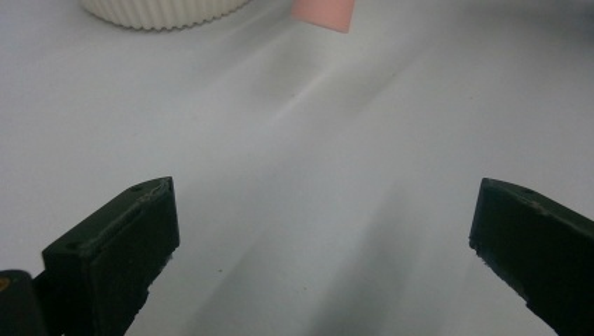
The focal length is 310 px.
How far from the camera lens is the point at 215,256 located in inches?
5.08

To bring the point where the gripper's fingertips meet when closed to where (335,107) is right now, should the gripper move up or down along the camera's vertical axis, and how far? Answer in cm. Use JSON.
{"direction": "up", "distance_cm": 4.5}

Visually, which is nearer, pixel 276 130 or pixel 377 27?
pixel 276 130

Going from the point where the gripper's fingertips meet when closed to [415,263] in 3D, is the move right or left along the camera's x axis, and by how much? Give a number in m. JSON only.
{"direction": "right", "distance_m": 0.043}

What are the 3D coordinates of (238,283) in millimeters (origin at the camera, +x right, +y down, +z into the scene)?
(-24, 47, 124)

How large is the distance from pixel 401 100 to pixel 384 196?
7.4 cm

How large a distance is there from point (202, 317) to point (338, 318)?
5.3cm

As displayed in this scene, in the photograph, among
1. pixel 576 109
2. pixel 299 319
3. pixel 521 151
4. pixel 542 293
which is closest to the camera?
pixel 542 293

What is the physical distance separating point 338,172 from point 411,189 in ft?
0.13

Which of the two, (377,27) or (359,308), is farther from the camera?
(377,27)

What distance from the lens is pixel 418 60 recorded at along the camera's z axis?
0.22 m

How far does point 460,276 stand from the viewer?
134mm

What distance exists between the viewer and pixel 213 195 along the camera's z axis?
145mm

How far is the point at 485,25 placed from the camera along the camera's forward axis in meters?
0.25

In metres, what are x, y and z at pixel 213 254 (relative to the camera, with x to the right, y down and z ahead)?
(-0.036, 0.037, 0.130)

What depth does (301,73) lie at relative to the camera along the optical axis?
0.20m

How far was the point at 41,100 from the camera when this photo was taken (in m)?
0.17

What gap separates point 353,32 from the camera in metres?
0.23

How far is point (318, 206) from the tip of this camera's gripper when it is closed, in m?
0.04

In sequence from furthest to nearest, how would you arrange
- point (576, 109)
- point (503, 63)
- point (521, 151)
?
point (503, 63) → point (576, 109) → point (521, 151)

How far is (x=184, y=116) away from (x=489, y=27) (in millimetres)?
256

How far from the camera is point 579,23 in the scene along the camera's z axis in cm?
26.8

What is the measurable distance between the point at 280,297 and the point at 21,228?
0.374 ft

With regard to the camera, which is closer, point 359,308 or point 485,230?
point 485,230

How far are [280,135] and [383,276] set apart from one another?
89mm

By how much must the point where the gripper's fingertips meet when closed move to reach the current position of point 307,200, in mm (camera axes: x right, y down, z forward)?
(-5, 8, 34)

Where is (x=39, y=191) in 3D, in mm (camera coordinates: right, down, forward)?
(-118, 10, 139)
